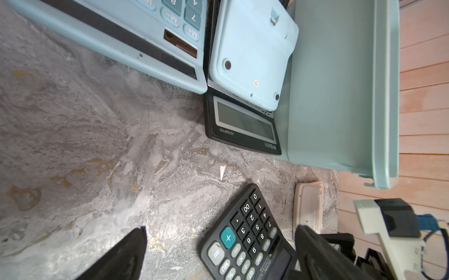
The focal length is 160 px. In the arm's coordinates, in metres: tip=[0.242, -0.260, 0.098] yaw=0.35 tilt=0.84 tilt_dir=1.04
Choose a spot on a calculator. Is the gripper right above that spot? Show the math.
Calculator: at (245, 249)
Spot straight below the gripper: (166, 198)
Offset right in the image ≈ 0.107 m
Offset up in the image ≈ -0.085 m
Image right, in the arm's axes = (cos(yaw), sin(yaw)) = (cos(0.35), sin(0.35)) = (0.939, 0.343)
Image up, in the arm's axes = (-sin(yaw), cos(yaw)) = (-0.343, 0.939)
Move = offset right · image right + offset up · image up = 0.107 · (0.939, 0.343) + (-0.085) · (-0.343, 0.939) = (0.130, -0.043) m
Target = tip + move = (0.242, -0.260) + (0.130, -0.043) = (0.372, -0.303) m
Distance to move = √(0.130² + (-0.043)²) = 0.137 m
Lined up (within 0.02 m)? 0.137 ≥ 0.02, so no
